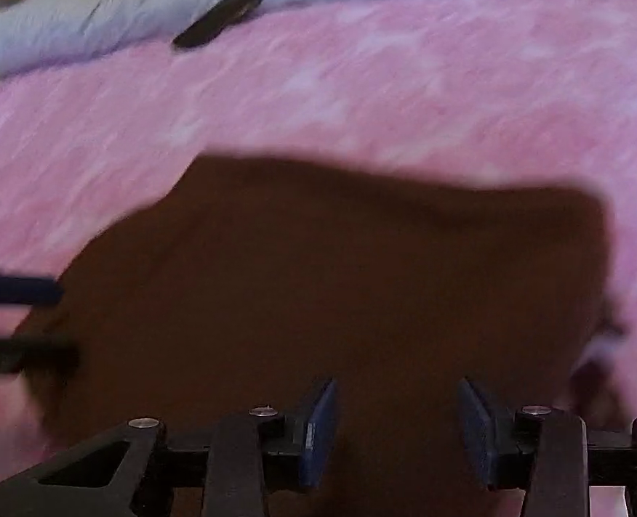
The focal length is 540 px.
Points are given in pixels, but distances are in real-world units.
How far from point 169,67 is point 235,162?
40.3cm

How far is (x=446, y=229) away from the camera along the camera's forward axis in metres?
0.232

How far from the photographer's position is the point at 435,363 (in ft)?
0.601

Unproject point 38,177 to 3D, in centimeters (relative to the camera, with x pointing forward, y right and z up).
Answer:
(49.6, -29.2, 8.2)

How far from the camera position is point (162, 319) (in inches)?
9.63

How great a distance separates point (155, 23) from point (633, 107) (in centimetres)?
79.5

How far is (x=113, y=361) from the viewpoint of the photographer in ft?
0.766

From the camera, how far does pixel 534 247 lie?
8.30 inches

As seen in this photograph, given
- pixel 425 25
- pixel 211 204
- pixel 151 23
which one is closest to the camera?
pixel 211 204

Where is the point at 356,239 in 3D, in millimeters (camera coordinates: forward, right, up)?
(244, 17, 9)

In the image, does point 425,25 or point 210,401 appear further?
point 425,25

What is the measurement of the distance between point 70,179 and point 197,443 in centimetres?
44.8

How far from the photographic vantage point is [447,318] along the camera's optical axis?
7.73 inches

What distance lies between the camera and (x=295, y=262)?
9.69 inches

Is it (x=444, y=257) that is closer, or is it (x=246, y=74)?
(x=444, y=257)

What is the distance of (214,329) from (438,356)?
0.325ft

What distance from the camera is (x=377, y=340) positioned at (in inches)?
7.83

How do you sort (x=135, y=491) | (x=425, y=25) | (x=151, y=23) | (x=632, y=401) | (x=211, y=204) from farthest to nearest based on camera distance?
1. (x=151, y=23)
2. (x=425, y=25)
3. (x=211, y=204)
4. (x=632, y=401)
5. (x=135, y=491)

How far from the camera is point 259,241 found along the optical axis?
264 mm

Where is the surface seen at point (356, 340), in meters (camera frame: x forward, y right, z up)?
(0.201, 0.014, -0.031)

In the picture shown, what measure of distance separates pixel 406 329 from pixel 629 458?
0.407 feet

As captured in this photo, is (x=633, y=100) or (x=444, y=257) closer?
(x=444, y=257)

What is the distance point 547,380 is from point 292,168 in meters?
0.183
